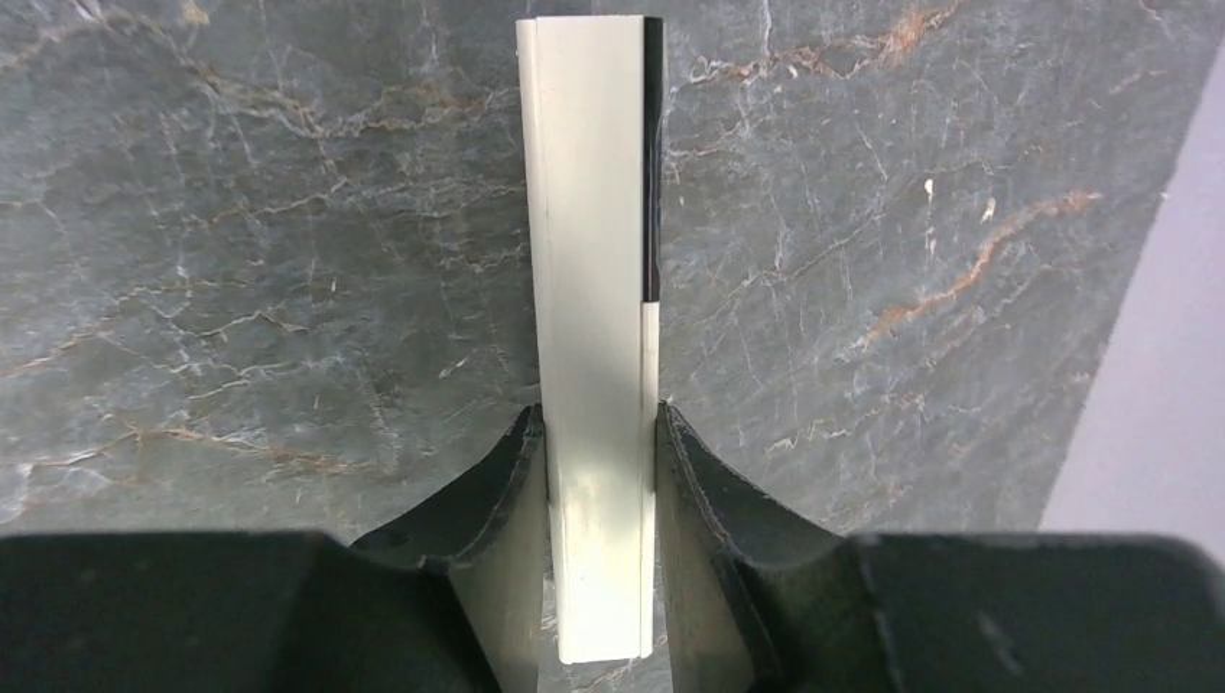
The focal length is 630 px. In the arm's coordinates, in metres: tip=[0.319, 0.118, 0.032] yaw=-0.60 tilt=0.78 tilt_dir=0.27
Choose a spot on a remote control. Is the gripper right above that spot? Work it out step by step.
Remote control: pixel (590, 288)
Spot straight below the gripper: (603, 419)
Error right in the image ≈ -0.010 m
Error up in the image ≈ 0.036 m
Image right, in the arm's axes = (cos(yaw), sin(yaw)) = (cos(-0.60), sin(-0.60)) = (0.825, -0.565)
Image up, in the arm's axes = (-sin(yaw), cos(yaw)) = (0.565, 0.825)
Move = error right × image right + error up × image up = -0.010 × (0.825, -0.565) + 0.036 × (0.565, 0.825) = (0.012, 0.035) m
New position = tip + move = (0.319, 0.118) + (0.012, 0.035) = (0.331, 0.153) m
Length of the move = √(0.012² + 0.035²) = 0.037 m
Lined up (within 0.02 m)? 0.037 ≥ 0.02, so no
